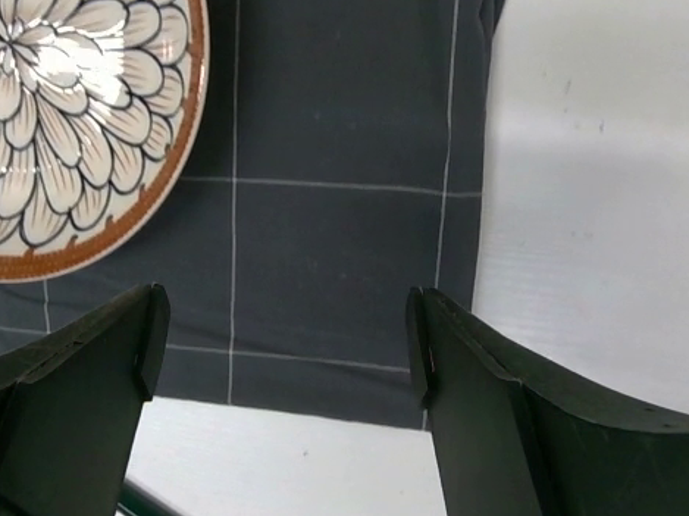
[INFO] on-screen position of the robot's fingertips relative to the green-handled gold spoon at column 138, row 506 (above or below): Above
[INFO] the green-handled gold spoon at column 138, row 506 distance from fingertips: 23.4 cm
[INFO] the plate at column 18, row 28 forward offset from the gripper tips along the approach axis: 15.0 cm
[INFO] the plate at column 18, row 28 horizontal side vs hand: Left
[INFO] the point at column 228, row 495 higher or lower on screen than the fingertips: Lower
